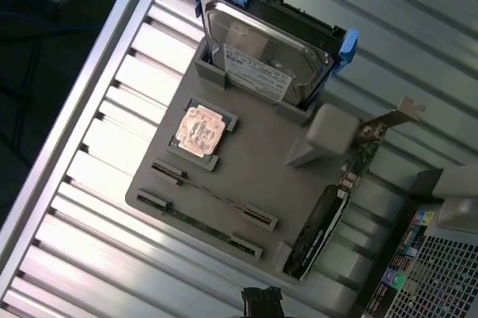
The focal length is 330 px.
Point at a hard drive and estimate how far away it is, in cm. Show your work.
Location: (272, 50)
Opposite edges: (202, 13), (330, 76)
Size in pixels = sqrt((330 - 202)^2 + (76 - 13)^2) = 143 px
Physical size ≈ 10.3 cm
Distance = focal length * physical size / size in pixels = 330 * 10.3 / 143 = 23.8 cm
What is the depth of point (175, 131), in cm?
35.2
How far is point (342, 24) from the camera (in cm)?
36.9
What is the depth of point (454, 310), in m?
0.239
